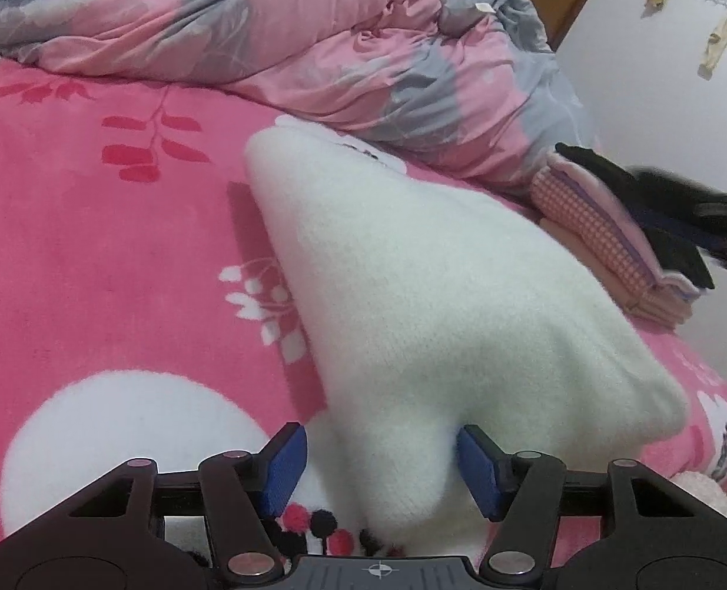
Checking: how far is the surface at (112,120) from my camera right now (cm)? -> 35.0 cm
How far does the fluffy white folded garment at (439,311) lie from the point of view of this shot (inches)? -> 5.6 in
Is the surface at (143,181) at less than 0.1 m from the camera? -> no
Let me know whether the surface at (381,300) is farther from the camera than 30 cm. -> no
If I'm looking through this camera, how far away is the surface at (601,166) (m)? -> 0.604 m
